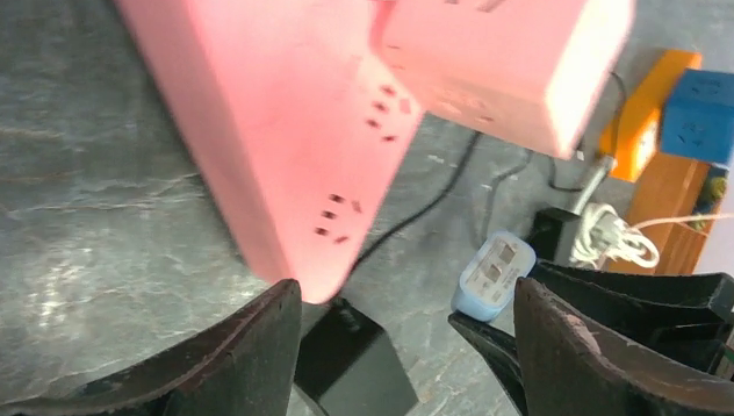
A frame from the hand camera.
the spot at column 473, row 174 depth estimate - 297 millimeters
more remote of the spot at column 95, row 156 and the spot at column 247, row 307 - The spot at column 95, row 156
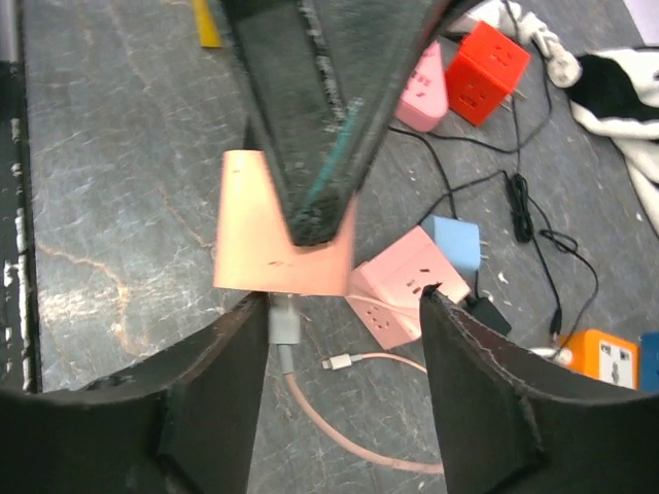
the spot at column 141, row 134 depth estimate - 343 millimeters
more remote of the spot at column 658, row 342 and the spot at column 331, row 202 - The spot at column 658, row 342
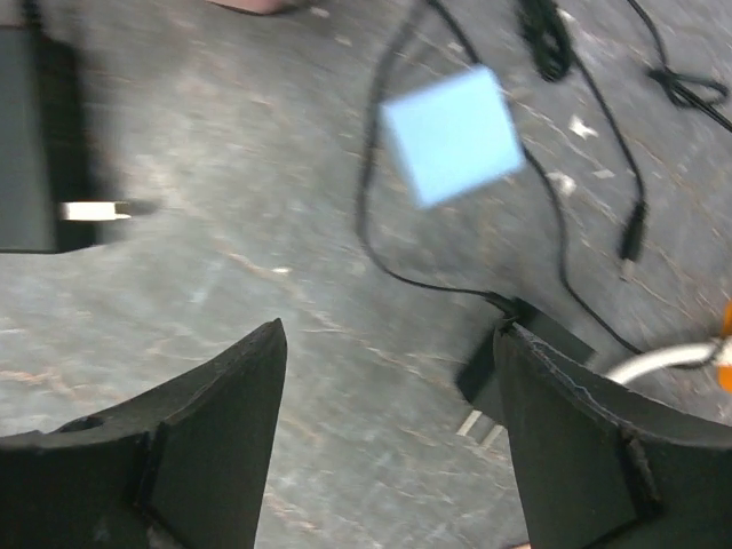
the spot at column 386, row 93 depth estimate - 200 millimeters
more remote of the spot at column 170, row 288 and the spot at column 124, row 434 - The spot at column 170, row 288
